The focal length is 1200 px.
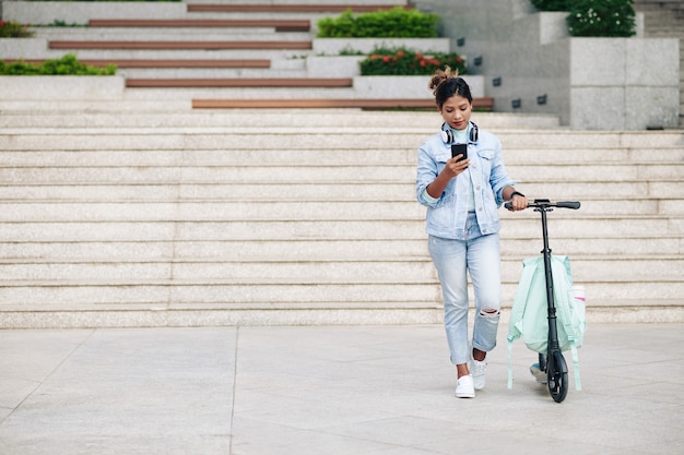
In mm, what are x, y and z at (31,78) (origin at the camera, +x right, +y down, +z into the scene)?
(-4425, -2131, 17078)

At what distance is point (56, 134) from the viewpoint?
13.4 meters

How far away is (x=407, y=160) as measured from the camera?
1328 centimetres

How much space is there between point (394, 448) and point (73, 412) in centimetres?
202

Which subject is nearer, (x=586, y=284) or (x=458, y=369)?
(x=458, y=369)

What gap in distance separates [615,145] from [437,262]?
705cm

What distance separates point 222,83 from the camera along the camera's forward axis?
724 inches

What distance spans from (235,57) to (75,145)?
6.88 m

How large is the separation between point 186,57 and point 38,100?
354 centimetres

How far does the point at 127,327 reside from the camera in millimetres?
10477

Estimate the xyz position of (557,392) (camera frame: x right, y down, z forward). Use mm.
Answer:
(1280, 978, 7113)

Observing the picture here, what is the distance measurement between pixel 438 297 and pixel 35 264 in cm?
372

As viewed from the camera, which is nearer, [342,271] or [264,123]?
[342,271]

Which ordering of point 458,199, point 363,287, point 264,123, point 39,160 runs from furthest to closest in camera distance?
point 264,123 > point 39,160 > point 363,287 > point 458,199

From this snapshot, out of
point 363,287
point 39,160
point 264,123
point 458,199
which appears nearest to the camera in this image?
point 458,199

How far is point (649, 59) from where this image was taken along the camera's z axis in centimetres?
1575

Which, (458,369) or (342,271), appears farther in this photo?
(342,271)

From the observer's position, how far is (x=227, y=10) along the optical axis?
22359 mm

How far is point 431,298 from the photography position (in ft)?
35.8

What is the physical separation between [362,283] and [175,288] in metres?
1.69

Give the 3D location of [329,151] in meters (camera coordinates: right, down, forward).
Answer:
(-0.14, -0.84, 13.25)

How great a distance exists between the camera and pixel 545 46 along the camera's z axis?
1652 cm

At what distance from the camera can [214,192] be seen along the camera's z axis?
12.4 meters
